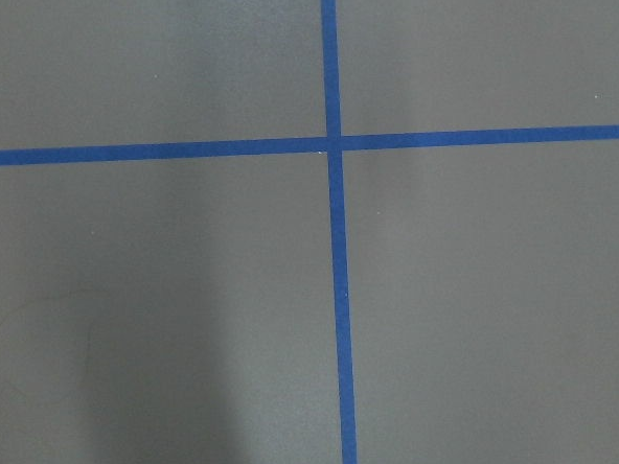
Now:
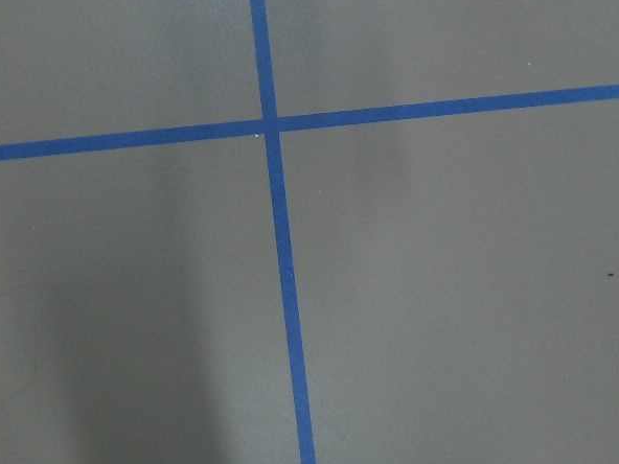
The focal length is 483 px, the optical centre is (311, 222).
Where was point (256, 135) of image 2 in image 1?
[319, 152]
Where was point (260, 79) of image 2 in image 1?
[326, 97]
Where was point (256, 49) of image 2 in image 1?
[324, 66]
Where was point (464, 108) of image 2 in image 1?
[529, 136]
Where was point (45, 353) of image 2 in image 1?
[97, 358]
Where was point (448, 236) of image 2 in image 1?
[504, 265]
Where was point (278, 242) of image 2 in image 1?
[334, 261]
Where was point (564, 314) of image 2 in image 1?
[616, 349]
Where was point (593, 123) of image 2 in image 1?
out of view
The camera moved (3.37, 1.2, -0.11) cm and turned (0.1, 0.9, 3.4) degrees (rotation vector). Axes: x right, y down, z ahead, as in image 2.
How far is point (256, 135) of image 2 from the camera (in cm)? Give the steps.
Same point in image 1: (319, 152)
Lens distortion: small
Corrected for the turn = (319, 152) rotated by (-0.1, -0.9, -3.4) degrees = (307, 153)
Shift in x = 307 - 256 = 51 px
Pixels from centre = 307 - 311 = -4 px
Depth = (focal length × move right - pixels from centre × move ahead) / shift = (483 × 3.37 - (-4) × (-0.11)) / 51 = (1627.71 - 0.44) / 51 = 1627.27 / 51 = 31.9 cm
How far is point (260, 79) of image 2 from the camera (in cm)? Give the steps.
Same point in image 1: (326, 97)
Lens distortion: small
Corrected for the turn = (326, 97) rotated by (-0.1, -0.9, -3.4) degrees = (311, 97)
Shift in x = 311 - 260 = 51 px
Pixels from centre = 311 - 311 = 0 px
Depth = (focal length × move right - pixels from centre × move ahead) / shift = (483 × 3.37 - 0 × (-0.11)) / 51 = (1627.71 - 0) / 51 = 1627.71 / 51 = 31.9 cm
